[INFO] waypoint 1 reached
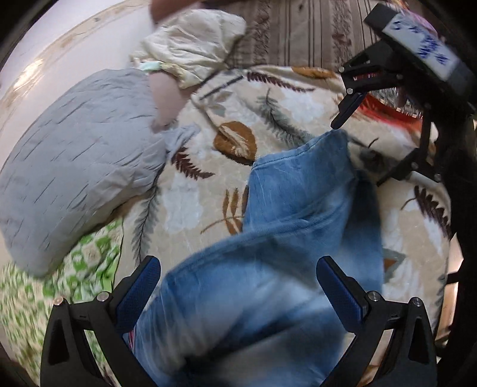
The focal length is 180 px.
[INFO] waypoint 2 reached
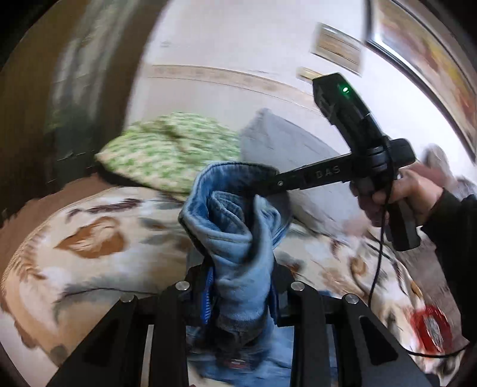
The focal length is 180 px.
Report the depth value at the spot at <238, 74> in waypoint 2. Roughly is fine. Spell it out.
eighty-four centimetres

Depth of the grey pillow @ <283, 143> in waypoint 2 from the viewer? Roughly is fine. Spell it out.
sixty-nine centimetres

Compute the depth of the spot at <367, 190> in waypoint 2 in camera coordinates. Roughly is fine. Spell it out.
fourteen centimetres

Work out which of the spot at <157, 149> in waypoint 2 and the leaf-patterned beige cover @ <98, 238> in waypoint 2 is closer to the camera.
the leaf-patterned beige cover @ <98, 238> in waypoint 2

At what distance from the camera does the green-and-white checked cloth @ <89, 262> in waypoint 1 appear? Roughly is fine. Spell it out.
twenty-eight centimetres

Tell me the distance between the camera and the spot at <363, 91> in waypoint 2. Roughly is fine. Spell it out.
seventy-five centimetres

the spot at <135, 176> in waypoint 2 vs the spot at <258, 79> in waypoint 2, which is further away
the spot at <258, 79> in waypoint 2

